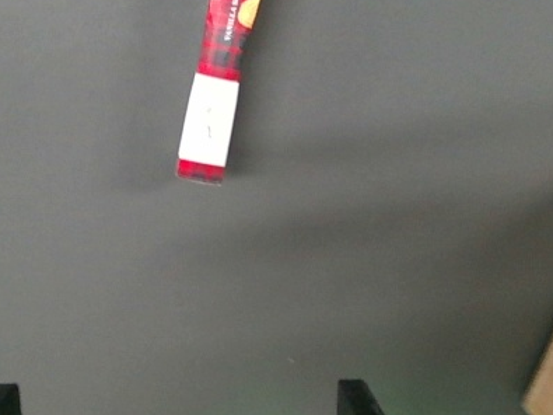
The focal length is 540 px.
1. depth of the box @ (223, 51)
437 millimeters
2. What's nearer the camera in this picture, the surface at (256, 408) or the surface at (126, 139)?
the surface at (126, 139)
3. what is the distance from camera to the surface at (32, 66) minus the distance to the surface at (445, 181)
-89 millimeters
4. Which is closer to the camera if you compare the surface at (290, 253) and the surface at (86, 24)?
the surface at (86, 24)
